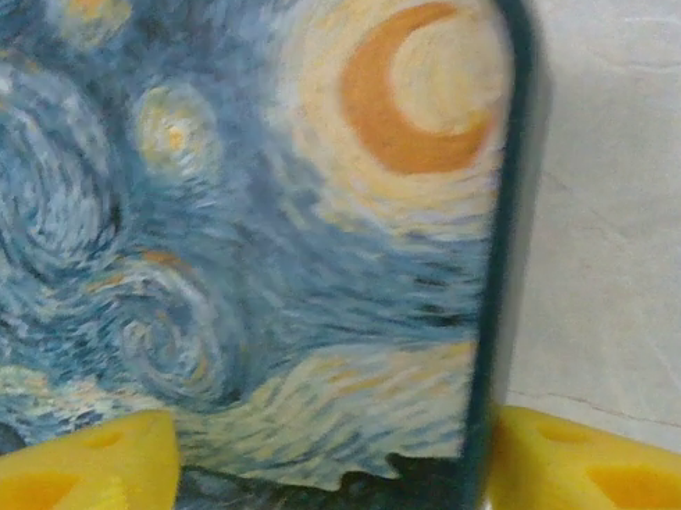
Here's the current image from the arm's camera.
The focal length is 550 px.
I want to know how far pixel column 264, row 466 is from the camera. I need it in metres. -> 0.090m
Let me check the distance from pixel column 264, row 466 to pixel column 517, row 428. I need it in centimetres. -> 4.0cm
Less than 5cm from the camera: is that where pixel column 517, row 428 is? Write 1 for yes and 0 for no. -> 0
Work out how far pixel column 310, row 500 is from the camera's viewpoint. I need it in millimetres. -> 89mm
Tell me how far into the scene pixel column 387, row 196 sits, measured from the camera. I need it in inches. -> 2.7in
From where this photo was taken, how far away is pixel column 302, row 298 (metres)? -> 0.077m
